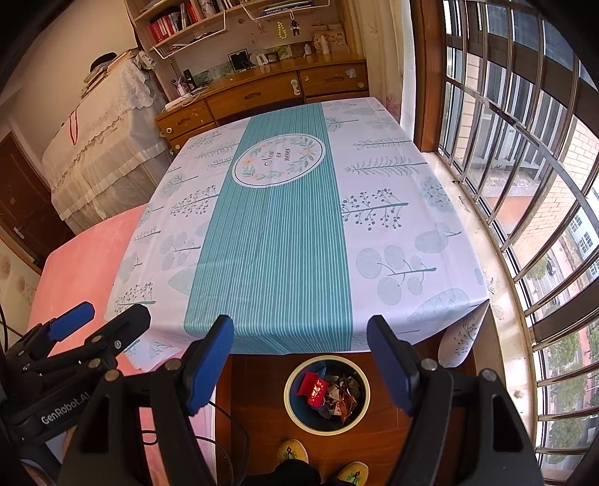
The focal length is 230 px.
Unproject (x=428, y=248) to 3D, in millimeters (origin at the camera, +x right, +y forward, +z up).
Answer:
(170, 269, 12)

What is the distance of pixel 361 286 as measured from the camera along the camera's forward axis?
26.4 cm

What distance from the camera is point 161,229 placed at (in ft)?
1.357

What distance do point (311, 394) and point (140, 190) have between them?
1.530m

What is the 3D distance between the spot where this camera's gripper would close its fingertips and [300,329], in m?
0.135

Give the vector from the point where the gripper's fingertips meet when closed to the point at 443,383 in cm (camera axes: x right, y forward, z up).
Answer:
(4.8, -7.1, -0.7)

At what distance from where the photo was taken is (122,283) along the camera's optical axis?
359 millimetres

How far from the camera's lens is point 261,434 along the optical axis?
68.6cm

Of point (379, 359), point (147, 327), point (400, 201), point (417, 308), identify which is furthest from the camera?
point (400, 201)

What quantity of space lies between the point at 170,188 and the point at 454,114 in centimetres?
111.4

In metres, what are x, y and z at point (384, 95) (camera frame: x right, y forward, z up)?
(0.347, 0.716, 0.659)

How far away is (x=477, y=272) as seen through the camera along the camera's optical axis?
9.18 inches

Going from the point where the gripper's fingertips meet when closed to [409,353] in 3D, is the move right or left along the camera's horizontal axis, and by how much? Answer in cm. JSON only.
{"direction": "right", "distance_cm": 4.2}

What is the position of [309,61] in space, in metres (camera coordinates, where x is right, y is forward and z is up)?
(0.049, 0.834, 0.985)

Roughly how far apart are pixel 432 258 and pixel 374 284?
0.087 m

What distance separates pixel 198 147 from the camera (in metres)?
0.594

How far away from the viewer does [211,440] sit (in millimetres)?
455

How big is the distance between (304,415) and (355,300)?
549mm

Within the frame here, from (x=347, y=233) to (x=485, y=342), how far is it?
0.647 metres

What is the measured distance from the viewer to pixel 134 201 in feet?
4.185

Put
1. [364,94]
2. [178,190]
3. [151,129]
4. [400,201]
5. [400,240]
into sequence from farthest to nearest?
1. [151,129]
2. [364,94]
3. [178,190]
4. [400,201]
5. [400,240]

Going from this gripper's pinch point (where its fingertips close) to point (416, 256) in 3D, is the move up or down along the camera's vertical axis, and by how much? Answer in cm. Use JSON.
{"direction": "up", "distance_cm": 3.8}

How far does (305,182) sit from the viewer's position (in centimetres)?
38.4

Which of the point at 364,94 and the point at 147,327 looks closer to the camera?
the point at 147,327

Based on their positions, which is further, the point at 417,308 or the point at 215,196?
the point at 215,196

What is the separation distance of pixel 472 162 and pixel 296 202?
2.514 ft

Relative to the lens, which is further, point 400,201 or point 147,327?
point 400,201
